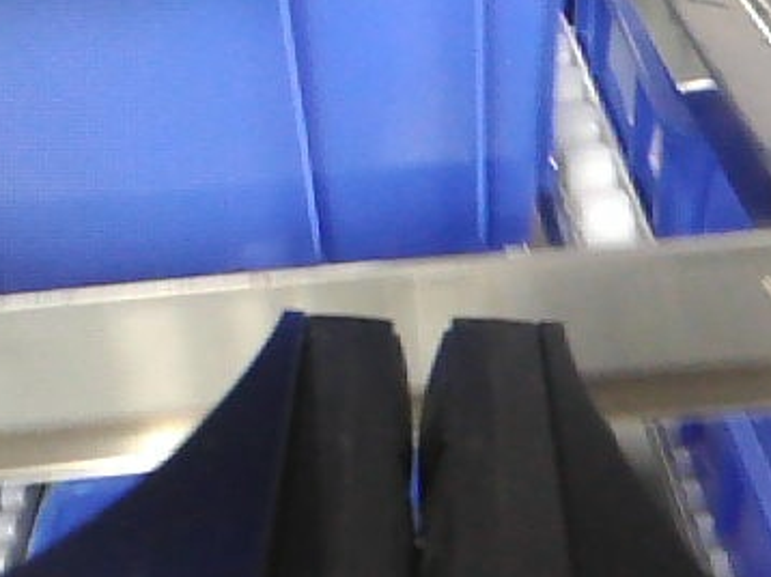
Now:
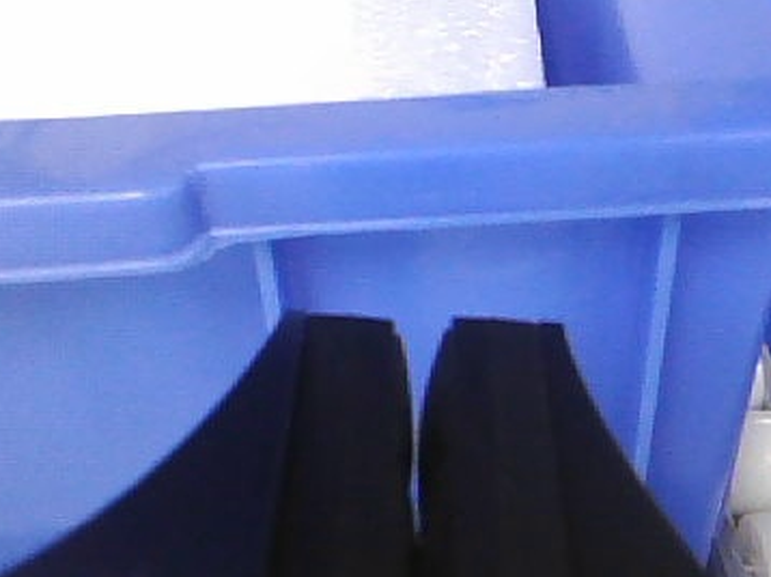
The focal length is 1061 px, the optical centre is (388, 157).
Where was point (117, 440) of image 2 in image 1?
[194, 75]
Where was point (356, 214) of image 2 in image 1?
out of view
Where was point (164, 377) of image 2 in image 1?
[221, 32]
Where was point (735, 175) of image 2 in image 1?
out of view
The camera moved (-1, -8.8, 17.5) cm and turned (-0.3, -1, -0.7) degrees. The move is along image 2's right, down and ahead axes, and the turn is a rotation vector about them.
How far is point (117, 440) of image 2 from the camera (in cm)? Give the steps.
Same point in image 1: (194, 75)
Lens distortion: small
Without the rotation = (194, 75) rotated by (0.3, 1, 0.7) degrees = (214, 67)
Shift in y = 67 - 440 = -373 px
Pixels from centre = 67 - 157 = -90 px
Depth = (focal length × move down - pixels from centre × move ahead) / shift = (1061 × (-8.8) - (-90) × 17.5) / (-373) = (-9336.8 - (-1575)) / (-373) = -7761.8 / (-373) = 20.8 cm
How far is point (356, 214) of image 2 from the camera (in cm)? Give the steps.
Same point in image 1: out of view, so can't triangulate
Depth ≈ 16.4 cm
